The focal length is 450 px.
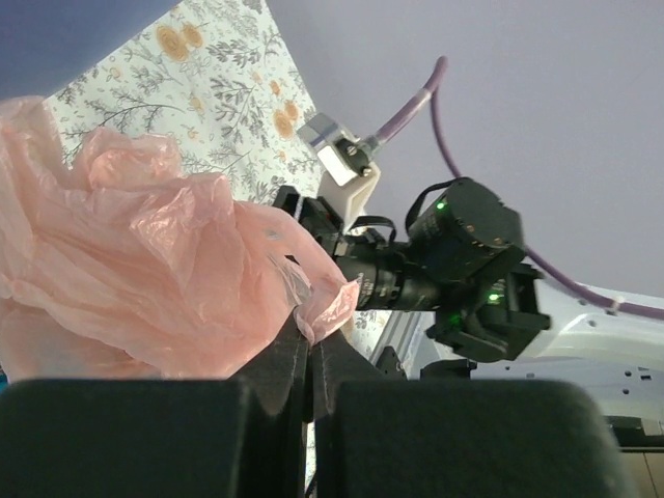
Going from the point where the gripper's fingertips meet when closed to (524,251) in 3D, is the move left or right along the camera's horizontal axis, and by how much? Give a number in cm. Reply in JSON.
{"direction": "right", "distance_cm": 13.6}

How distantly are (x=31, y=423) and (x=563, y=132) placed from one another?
0.75 m

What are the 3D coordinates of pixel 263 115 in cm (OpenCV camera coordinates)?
(-9.0, -17.2, 57.6)

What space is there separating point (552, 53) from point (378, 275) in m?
0.49

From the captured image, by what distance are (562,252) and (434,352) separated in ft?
0.93

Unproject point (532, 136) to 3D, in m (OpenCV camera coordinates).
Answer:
(0.301, -0.169, 0.679)

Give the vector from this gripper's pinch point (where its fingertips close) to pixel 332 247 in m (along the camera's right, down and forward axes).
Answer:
(0.006, -0.021, 0.141)

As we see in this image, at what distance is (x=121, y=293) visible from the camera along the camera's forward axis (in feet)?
0.58

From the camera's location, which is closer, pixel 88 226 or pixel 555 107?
pixel 88 226

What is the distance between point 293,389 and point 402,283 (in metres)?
0.26

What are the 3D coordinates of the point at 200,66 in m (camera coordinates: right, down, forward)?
(-0.148, -0.204, 0.496)

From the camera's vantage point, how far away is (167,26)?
1.536 feet

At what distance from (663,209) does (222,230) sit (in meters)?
0.72

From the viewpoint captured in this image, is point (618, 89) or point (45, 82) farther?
point (618, 89)

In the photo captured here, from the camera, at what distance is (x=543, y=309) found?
356mm

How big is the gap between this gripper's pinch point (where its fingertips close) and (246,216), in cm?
4.9

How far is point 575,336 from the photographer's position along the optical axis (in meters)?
0.35

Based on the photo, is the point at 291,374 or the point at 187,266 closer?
the point at 291,374

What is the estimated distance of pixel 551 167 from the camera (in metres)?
0.69

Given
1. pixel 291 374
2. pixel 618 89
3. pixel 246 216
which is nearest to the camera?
pixel 291 374

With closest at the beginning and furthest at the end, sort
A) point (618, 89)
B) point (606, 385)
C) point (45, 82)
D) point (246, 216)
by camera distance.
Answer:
point (246, 216)
point (45, 82)
point (606, 385)
point (618, 89)

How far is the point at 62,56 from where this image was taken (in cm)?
21.5

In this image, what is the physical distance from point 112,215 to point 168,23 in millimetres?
381

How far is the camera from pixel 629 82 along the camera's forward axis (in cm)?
60.6

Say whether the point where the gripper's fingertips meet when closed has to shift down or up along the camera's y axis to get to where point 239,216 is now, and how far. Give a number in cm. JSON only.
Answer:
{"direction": "up", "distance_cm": 3.3}

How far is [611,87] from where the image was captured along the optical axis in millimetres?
615

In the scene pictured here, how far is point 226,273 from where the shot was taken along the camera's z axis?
172 millimetres
